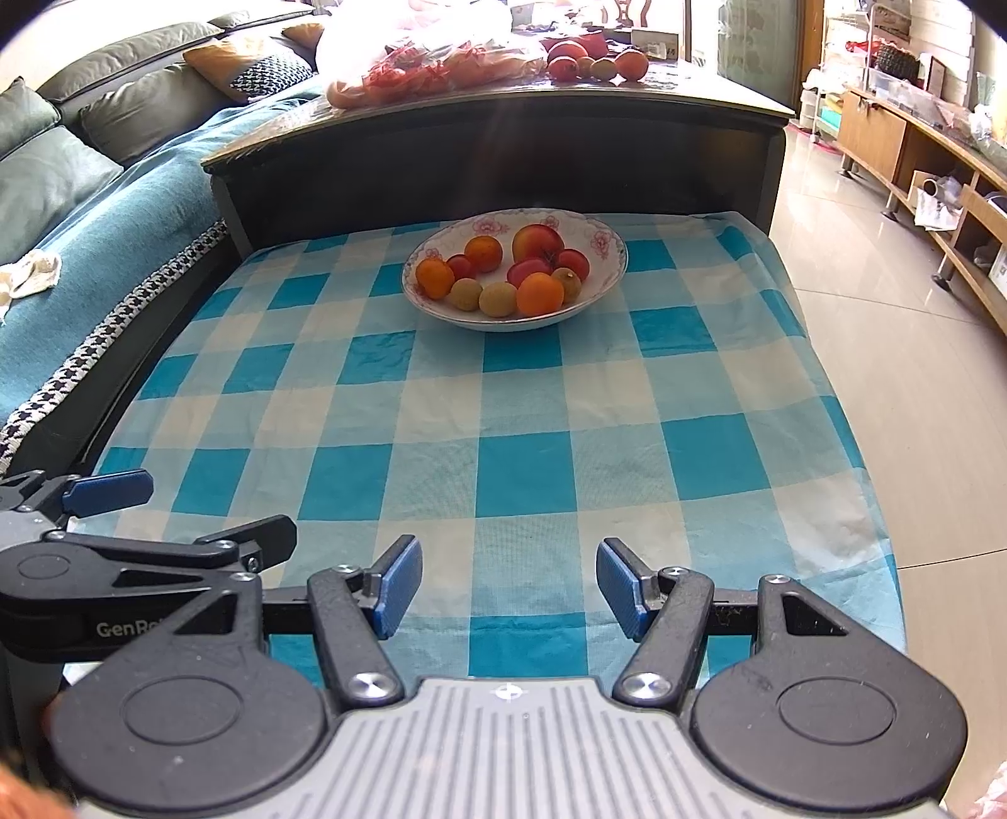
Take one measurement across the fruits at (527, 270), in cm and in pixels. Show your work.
Physical size ≈ 3.1 cm
Opposite edges: (507, 280), (546, 262)
Apparent size = √((546 - 507)² + (280 - 262)²) = 43 px
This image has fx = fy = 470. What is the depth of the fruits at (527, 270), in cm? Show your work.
Depth = focal length · physical size / apparent size = 470 · 3.1 / 43 = 33.9 cm
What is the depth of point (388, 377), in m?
0.32
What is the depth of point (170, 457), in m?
0.28
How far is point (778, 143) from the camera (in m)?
0.33
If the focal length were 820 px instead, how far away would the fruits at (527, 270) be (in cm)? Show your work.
Depth = focal length · physical size / apparent size = 820 · 3.1 / 43 = 59.1 cm
